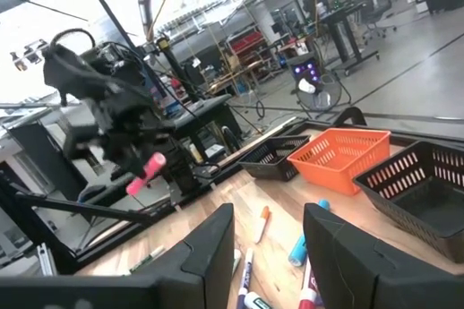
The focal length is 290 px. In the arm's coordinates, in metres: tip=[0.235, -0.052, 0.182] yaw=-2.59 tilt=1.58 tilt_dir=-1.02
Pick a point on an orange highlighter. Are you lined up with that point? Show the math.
Orange highlighter: pixel (262, 219)
Going straight down, the gripper lands: below the image
Error right in the image: about -0.064 m
Error up in the image: about 0.337 m
Image right, in the arm's axes = (cos(yaw), sin(yaw)) = (cos(-2.59), sin(-2.59)) = (-0.852, -0.524)
Image up, in the arm's axes = (-sin(yaw), cos(yaw)) = (0.524, -0.852)
Move = error right * image right + error up * image up = -0.064 * (-0.852, -0.524) + 0.337 * (0.524, -0.852) = (0.231, -0.254) m
Target = tip + move = (0.235, -0.052) + (0.231, -0.254) = (0.466, -0.306) m
Length of the move = sqrt(0.231^2 + (-0.254)^2) = 0.343 m
Lined up (within 0.02 m)? 0.343 >= 0.02, so no
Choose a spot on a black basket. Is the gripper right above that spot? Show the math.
Black basket: pixel (448, 189)
Going straight down, the gripper lands: below the image
Error right in the image: about 0.181 m
Error up in the image: about 0.227 m
Image right, in the arm's axes = (cos(yaw), sin(yaw)) = (cos(-2.59), sin(-2.59)) = (-0.852, -0.524)
Image up, in the arm's axes = (-sin(yaw), cos(yaw)) = (0.524, -0.852)
Move = error right * image right + error up * image up = 0.181 * (-0.852, -0.524) + 0.227 * (0.524, -0.852) = (-0.035, -0.288) m
Target = tip + move = (0.235, -0.052) + (-0.035, -0.288) = (0.200, -0.340) m
Length of the move = sqrt((-0.035)^2 + (-0.288)^2) = 0.290 m
Lined up (within 0.02 m)? 0.290 >= 0.02, so no
